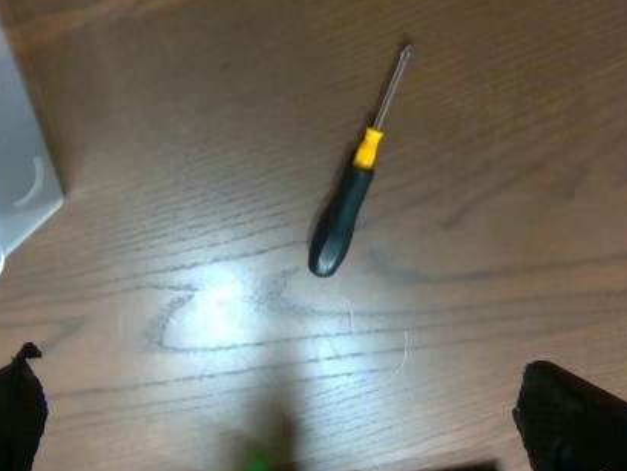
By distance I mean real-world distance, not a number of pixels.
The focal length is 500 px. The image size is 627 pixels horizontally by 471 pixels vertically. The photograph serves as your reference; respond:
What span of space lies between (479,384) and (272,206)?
0.20 metres

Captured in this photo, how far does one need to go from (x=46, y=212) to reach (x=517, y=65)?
31.0 centimetres

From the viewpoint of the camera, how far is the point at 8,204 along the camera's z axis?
31.9 cm

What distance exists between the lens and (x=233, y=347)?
0.36m

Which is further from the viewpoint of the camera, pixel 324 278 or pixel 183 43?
pixel 324 278

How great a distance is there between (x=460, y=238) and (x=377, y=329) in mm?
85

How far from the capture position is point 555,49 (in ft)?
0.95

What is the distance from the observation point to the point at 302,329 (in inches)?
14.00

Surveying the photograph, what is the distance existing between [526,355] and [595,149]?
148 millimetres

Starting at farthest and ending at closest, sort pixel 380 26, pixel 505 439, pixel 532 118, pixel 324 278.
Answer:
pixel 505 439, pixel 324 278, pixel 532 118, pixel 380 26

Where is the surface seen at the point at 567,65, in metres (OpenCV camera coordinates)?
(0.146, -0.098, 0.293)

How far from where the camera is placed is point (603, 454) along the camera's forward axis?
0.07m

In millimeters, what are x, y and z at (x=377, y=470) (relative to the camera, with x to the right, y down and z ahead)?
(50, 186, 403)

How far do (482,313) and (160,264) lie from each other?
0.22 metres

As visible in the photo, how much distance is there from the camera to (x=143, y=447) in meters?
0.40

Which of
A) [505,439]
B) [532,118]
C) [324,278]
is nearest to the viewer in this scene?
[532,118]

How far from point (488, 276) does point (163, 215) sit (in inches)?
8.67

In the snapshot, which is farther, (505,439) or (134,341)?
(505,439)

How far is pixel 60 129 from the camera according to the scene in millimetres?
302

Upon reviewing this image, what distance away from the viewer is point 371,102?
29.9cm

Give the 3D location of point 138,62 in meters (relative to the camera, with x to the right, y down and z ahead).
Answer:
(-0.105, -0.104, 0.288)

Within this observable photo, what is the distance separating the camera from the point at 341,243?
0.32m
